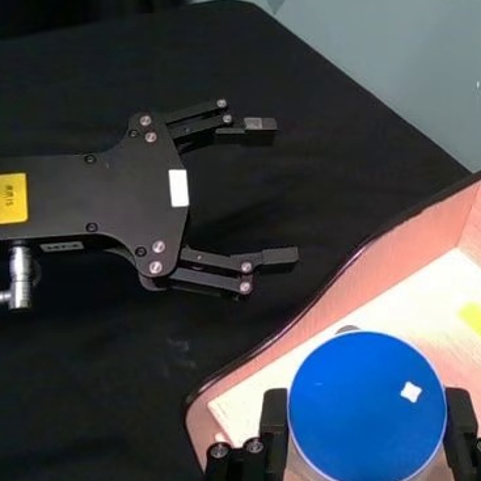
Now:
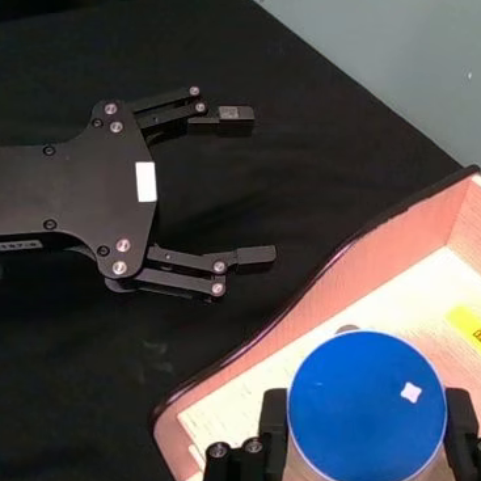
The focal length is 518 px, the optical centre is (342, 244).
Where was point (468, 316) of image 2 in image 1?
[478, 313]
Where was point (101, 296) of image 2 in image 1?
[131, 295]
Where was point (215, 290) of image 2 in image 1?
[243, 288]
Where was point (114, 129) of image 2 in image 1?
[149, 139]
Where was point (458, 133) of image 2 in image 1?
[466, 139]
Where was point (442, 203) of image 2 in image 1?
[453, 207]
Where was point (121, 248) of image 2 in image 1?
[156, 249]
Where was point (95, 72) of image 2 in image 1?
[116, 83]
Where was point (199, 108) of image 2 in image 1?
[226, 119]
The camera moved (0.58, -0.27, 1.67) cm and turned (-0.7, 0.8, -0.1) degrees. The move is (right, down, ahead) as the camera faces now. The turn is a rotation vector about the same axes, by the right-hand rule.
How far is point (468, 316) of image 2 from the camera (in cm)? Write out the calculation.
Same point in image 1: (478, 313)
Lens distortion: small
Without the rotation = (478, 313) rotated by (0.7, -0.8, 0.1) degrees = (470, 307)
Disparity in y = 307 - 316 = -9 px, too small to triangulate
Estimated depth: about 26.9 cm
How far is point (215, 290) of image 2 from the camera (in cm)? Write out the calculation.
Same point in image 1: (243, 288)
Lens distortion: small
Without the rotation = (243, 288) rotated by (0.7, -0.8, 0.1) degrees = (236, 282)
Disparity in x = 236 - 215 = 21 px
Pixels from centre = 236 - 342 = -106 px
Depth = (focal length * move right - pixels from centre * move ahead) / disparity = (518 * 0.58 - (-106) * 1.67) / 21 = (300.44 - (-177.02)) / 21 = 477.46 / 21 = 22.7 cm
